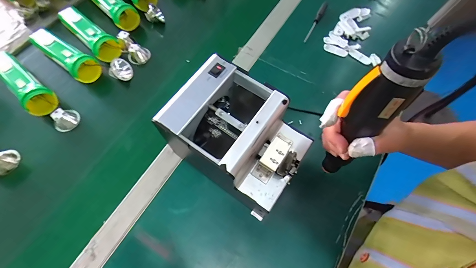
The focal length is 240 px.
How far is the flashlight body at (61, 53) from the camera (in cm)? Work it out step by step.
Edge pixels: (38, 30), (98, 79)
Actual size: about 15.6 cm
Apparent size = sqrt((98 - 38)^2 + (79 - 30)^2) = 77 px
Distance = focal length * actual size / apparent size = 240 * 15.6 / 77 = 48.6 cm
